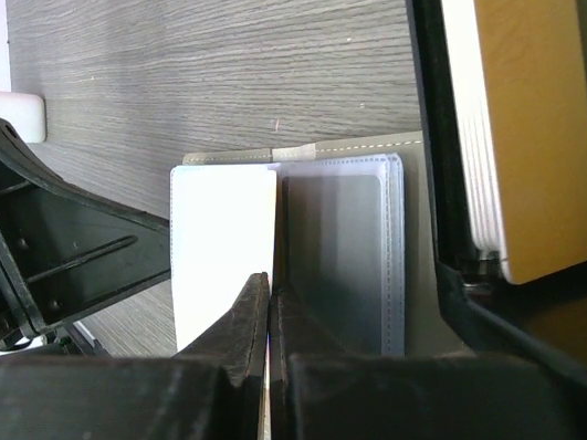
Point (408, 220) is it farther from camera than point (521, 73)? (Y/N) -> Y
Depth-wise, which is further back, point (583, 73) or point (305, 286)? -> I think point (305, 286).
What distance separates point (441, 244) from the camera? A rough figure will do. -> It's 9 cm away.
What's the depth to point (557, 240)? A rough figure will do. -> 7 cm.
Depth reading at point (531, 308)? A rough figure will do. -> About 7 cm.
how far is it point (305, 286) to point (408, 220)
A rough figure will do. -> That's roughly 5 cm.
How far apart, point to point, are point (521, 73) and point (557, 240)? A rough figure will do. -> Roughly 3 cm in a straight line.
